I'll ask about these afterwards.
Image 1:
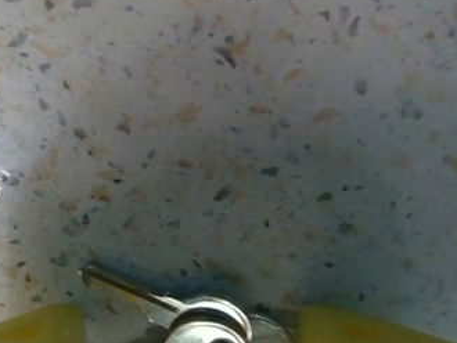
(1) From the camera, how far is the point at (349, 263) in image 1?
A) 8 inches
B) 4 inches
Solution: B) 4 inches
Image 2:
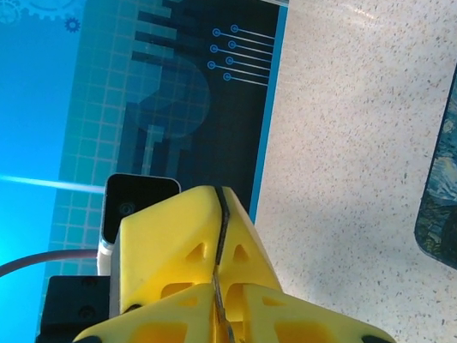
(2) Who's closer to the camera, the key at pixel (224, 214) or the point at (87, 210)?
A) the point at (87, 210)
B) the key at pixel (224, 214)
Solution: B) the key at pixel (224, 214)
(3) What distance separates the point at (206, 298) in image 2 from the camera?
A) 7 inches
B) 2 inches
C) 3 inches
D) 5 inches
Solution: C) 3 inches
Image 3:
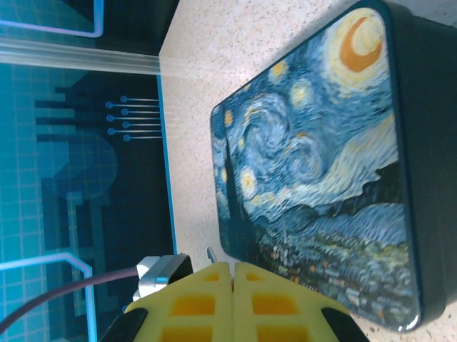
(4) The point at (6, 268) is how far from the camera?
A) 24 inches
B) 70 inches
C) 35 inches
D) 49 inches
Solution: A) 24 inches
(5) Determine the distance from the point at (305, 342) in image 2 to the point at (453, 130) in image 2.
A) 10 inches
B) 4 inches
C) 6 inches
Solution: C) 6 inches
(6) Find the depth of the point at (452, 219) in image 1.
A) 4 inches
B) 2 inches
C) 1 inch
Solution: A) 4 inches
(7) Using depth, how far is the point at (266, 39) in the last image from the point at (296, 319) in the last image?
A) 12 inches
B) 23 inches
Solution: A) 12 inches
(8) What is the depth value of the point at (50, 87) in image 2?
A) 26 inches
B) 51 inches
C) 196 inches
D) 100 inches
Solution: A) 26 inches
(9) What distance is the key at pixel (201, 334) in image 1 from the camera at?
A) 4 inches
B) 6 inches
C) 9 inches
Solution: A) 4 inches
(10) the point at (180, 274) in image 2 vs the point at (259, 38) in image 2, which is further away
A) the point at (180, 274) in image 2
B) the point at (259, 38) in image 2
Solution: B) the point at (259, 38) in image 2
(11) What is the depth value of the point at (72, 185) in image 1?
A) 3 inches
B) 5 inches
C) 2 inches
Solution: A) 3 inches
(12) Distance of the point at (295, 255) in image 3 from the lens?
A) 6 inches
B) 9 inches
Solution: A) 6 inches
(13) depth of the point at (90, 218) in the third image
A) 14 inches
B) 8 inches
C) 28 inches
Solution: C) 28 inches
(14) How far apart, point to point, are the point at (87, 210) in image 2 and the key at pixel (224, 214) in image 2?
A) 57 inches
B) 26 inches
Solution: B) 26 inches
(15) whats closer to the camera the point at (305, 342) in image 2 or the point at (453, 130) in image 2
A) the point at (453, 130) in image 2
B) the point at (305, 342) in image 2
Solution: B) the point at (305, 342) in image 2
